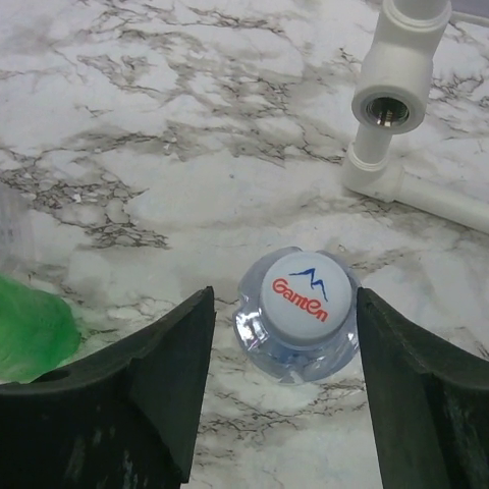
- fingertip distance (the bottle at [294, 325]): 1.9 cm
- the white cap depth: 13.4 cm
